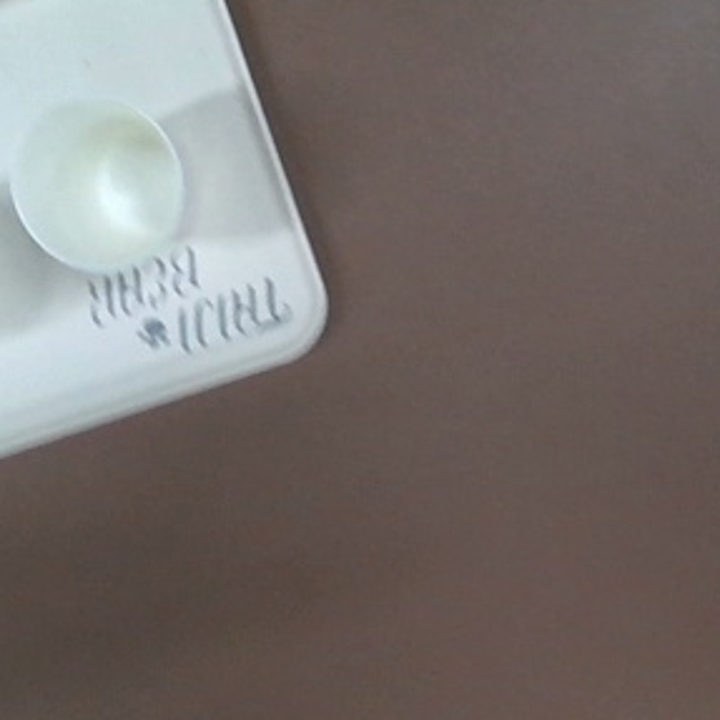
Which way, right or left, is the wrong direction to pan the camera to centre the cup?

right

If the image were rotated 180 degrees, which side would the cup be on, right or left?

right

